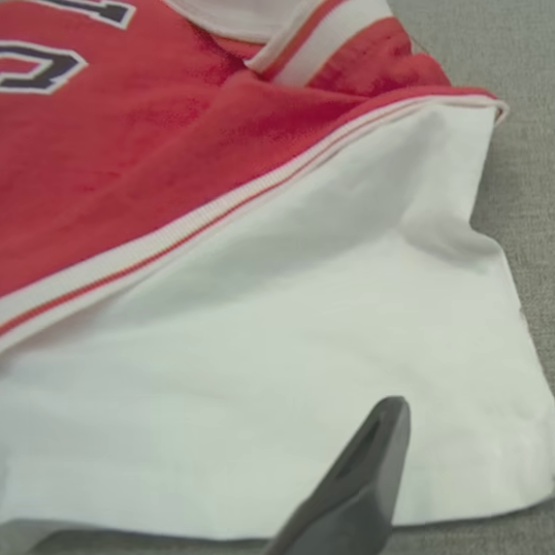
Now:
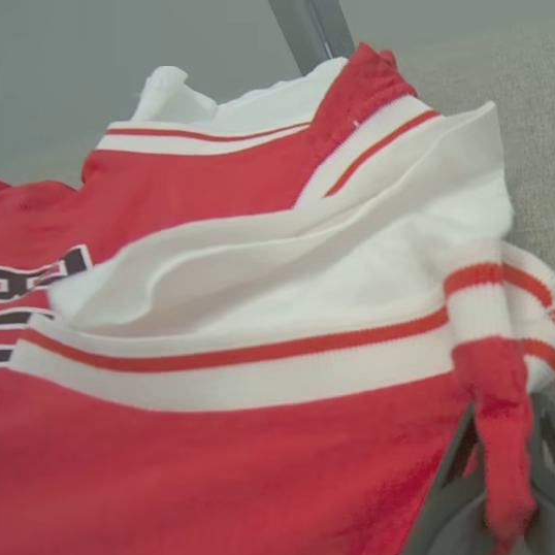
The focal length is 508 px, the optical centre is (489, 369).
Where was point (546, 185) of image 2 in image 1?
[518, 68]
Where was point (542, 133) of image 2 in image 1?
[517, 32]
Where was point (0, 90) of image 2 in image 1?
out of view
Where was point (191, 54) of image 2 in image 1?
out of view
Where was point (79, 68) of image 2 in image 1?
out of view
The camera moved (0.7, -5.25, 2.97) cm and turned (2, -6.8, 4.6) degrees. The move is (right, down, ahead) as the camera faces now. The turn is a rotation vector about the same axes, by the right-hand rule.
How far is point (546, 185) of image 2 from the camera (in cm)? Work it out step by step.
Same point in image 1: (518, 68)
Lens distortion: small
Without the rotation = (518, 68) rotated by (-2, 6.8, -4.6) degrees = (554, 85)
Shift in y = 85 − 185 = -100 px
Pixels from centre = 85 − 369 = -284 px
Depth = (focal length × move down − pixels from centre × move ahead) / shift = (508 × (-5.25) − (-284) × 2.97) / (-100) = (-2667 − (-843.48)) / (-100) = -1823.52 / (-100) = 18.2 cm
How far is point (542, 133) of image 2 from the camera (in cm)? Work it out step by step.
Same point in image 1: (517, 32)
Lens distortion: too large to triangulate
Depth ≈ 19.8 cm
